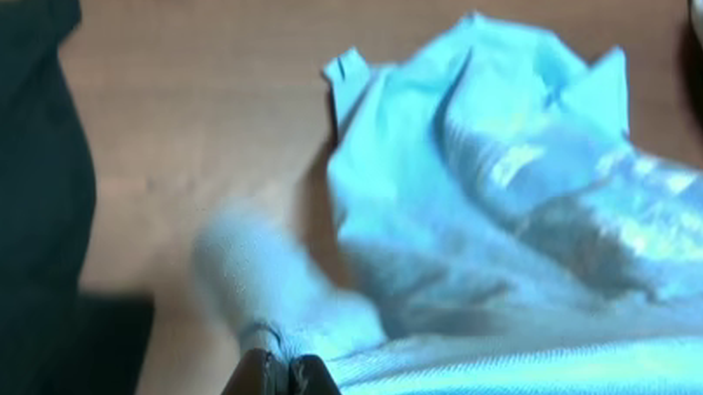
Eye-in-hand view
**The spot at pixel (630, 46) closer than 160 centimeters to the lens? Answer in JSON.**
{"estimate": true}

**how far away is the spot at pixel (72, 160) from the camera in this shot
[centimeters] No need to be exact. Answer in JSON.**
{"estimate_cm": 46}

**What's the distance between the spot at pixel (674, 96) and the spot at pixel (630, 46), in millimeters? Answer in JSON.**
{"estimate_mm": 70}

